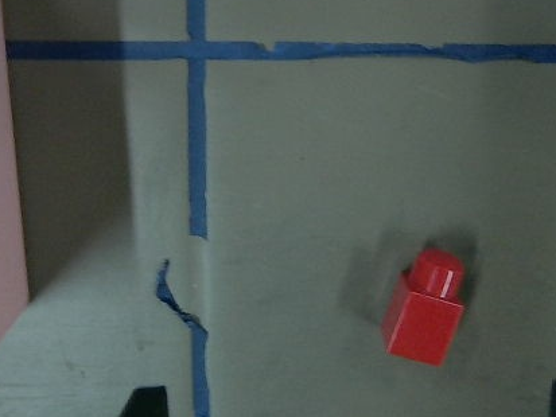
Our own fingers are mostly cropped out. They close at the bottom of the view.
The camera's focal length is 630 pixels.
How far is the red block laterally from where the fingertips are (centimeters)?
Right: 4.8 centimeters.
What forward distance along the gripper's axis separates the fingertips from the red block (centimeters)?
16.7 centimeters.
